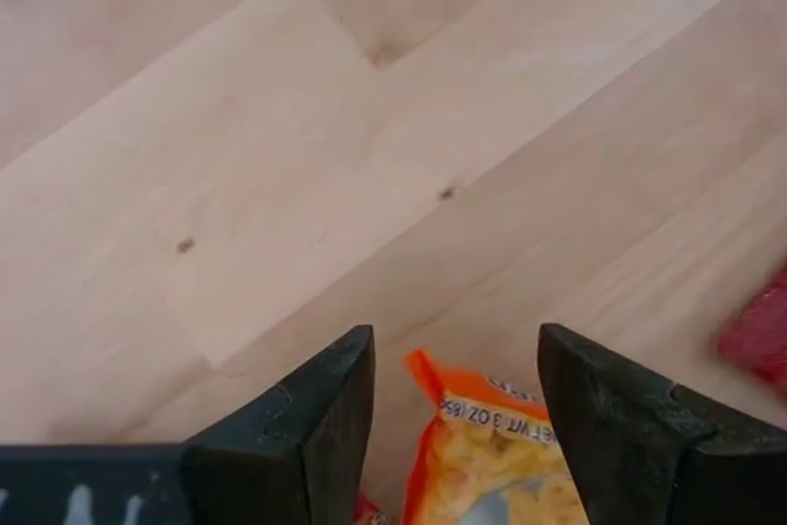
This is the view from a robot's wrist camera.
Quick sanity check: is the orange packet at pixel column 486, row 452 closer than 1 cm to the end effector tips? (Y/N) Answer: N
